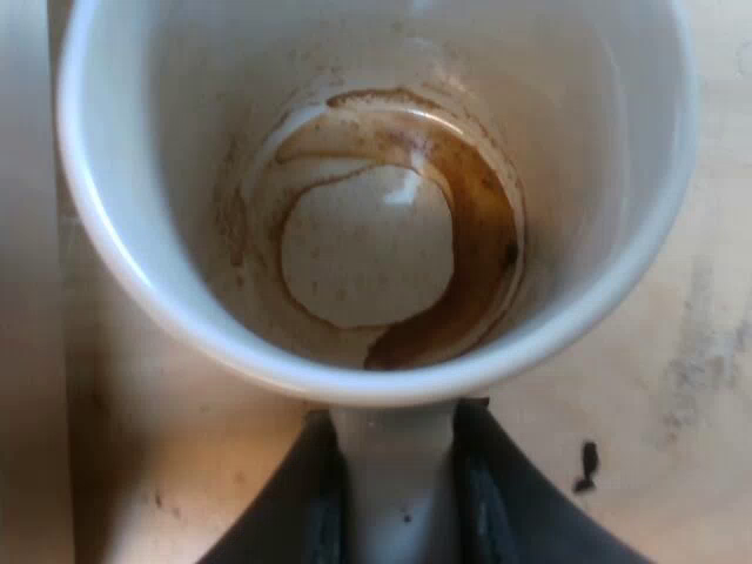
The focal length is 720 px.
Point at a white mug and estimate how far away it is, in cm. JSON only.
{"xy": [176, 52], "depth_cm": 11.8}
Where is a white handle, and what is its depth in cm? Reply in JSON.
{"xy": [395, 449], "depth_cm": 9.8}
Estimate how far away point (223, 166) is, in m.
0.147
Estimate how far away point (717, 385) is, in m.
0.187
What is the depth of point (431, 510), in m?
0.097
